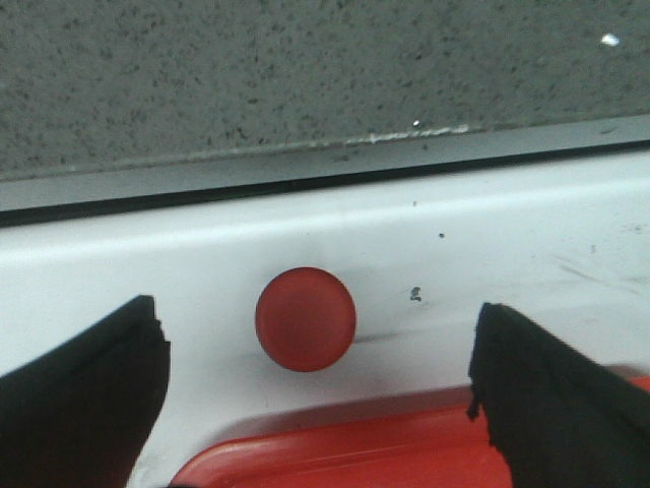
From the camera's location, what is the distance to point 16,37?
0.18m

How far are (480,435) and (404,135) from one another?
13.7 cm

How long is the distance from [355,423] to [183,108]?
0.486 feet

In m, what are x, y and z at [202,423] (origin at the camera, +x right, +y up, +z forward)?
(-0.060, -0.098, 0.242)

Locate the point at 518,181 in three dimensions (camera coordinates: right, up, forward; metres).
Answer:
(0.109, 0.023, 0.283)

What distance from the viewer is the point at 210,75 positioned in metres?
0.18

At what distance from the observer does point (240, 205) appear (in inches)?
10.74

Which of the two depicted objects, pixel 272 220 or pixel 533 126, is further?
pixel 272 220

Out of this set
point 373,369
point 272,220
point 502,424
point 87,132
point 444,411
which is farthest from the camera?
point 272,220

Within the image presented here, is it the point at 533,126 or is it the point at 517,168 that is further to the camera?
the point at 517,168

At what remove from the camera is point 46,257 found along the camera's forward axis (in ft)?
0.86

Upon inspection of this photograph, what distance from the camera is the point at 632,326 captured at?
10.40 inches

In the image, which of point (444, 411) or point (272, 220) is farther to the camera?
point (272, 220)

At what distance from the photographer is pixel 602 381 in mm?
71

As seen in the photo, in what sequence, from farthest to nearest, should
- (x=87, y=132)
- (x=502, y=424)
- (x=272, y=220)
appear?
(x=272, y=220) > (x=87, y=132) > (x=502, y=424)

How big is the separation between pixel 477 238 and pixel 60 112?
8.16 inches

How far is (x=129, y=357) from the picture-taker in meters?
0.09

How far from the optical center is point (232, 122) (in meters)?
0.18

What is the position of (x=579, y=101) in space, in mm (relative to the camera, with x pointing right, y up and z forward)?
(96, 45, 190)

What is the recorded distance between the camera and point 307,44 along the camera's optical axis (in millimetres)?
190

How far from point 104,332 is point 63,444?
0.02 meters

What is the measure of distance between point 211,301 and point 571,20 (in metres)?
0.21

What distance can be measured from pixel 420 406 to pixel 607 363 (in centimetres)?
10.1
